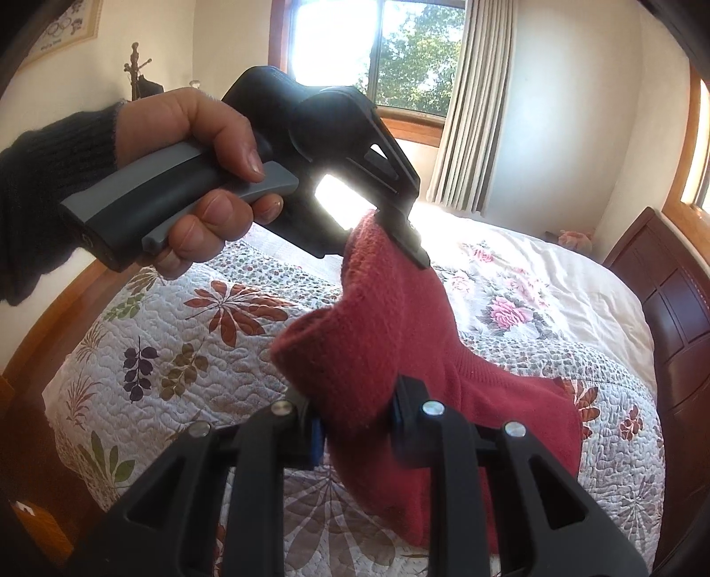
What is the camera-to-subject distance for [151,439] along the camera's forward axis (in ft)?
0.79

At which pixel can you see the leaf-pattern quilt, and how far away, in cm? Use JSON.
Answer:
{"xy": [177, 355], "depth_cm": 31.7}

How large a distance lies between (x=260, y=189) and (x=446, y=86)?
1.84m

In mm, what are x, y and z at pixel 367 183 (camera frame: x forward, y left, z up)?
(151, -6, 62)

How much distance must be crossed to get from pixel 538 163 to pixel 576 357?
4.631ft

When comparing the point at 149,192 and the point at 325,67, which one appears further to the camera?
the point at 325,67

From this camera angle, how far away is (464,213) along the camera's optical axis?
1557mm

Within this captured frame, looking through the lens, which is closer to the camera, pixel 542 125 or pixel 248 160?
pixel 248 160

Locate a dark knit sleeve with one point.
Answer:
[48,190]

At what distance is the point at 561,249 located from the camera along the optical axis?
34.67 inches

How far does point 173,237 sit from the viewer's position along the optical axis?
0.284 ft

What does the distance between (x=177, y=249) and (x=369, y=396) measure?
9.0 cm

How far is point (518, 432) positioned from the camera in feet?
0.20

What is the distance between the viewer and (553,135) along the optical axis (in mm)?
1090

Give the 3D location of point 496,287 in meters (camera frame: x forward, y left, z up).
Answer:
(0.777, -0.438, 0.010)

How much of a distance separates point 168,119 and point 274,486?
13.1 centimetres

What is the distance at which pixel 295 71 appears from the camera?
1.55 metres

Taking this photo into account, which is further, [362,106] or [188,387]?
[188,387]

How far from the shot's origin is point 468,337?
522mm
